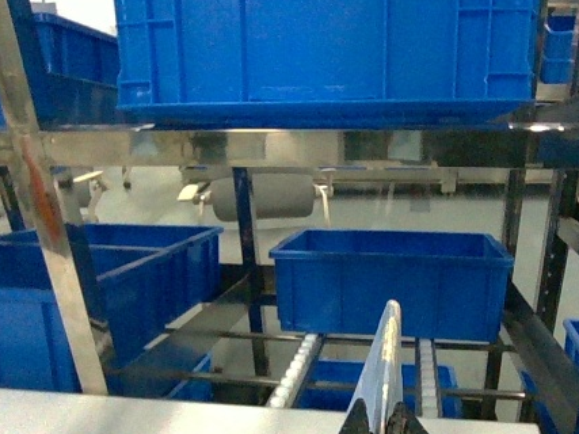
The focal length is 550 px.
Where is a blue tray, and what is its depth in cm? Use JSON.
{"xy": [336, 275], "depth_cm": 106.7}
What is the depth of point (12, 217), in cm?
145.4
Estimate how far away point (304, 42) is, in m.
0.505
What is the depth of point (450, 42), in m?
0.487
